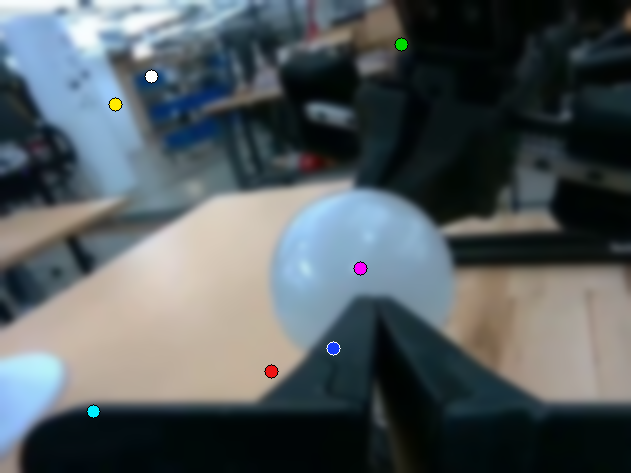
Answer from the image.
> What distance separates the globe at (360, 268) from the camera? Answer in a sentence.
Measured from the camera, the globe at (360, 268) is 132 millimeters away.
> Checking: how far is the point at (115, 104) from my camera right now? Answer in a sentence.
The depth at the point at (115, 104) is 5423 millimeters.
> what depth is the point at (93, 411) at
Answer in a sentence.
From the lens, the point at (93, 411) is about 34 millimeters away.
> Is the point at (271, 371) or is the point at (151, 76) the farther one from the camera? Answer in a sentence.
Depth comparison of the point at (271, 371) and the point at (151, 76): the farther is the point at (151, 76).
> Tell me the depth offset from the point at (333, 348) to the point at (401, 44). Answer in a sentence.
Measured from the camera, the point at (401, 44) sits behind the point at (333, 348) by 2244 millimeters.
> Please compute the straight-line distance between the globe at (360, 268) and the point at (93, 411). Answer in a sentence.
The segment joining the globe at (360, 268) and the point at (93, 411) has a length of 103 millimeters.
